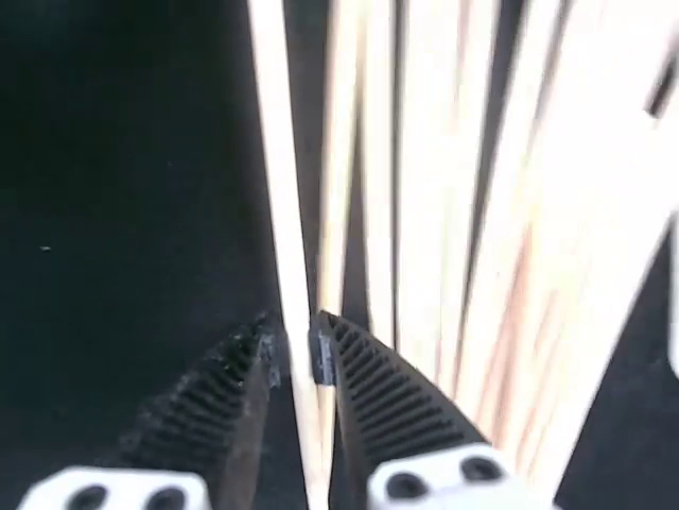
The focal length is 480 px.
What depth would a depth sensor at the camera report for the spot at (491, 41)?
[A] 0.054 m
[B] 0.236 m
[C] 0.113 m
C

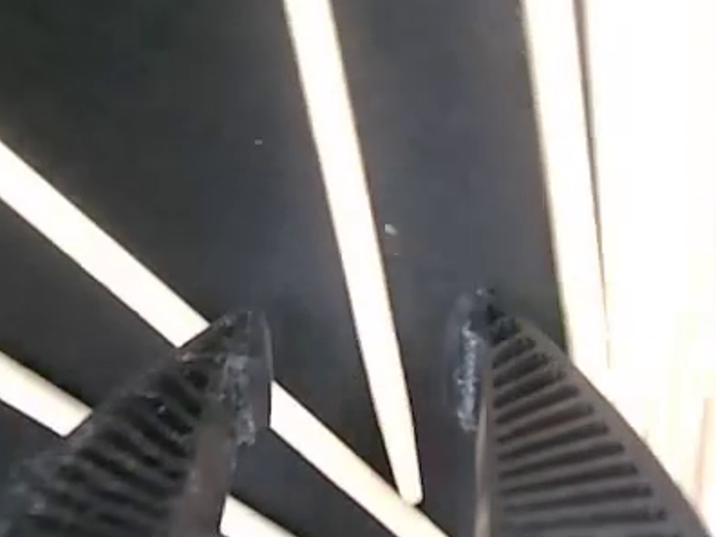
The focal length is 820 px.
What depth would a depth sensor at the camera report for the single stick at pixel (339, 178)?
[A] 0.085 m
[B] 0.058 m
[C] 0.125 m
C

